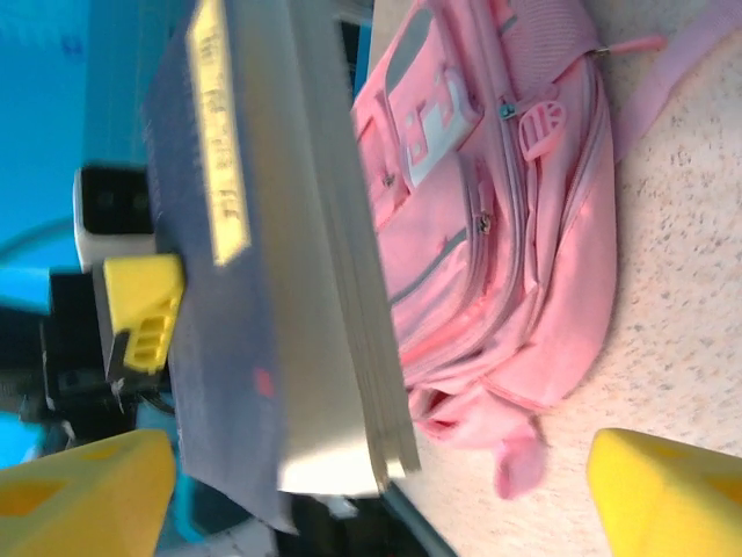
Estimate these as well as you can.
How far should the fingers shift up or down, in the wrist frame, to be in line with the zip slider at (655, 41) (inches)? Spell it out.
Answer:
up three inches
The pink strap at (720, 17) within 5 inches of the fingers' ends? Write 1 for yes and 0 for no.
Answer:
0
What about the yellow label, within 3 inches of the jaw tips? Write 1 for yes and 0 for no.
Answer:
0
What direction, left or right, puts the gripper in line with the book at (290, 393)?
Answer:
left
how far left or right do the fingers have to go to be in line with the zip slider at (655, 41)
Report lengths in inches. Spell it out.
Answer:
right seven inches
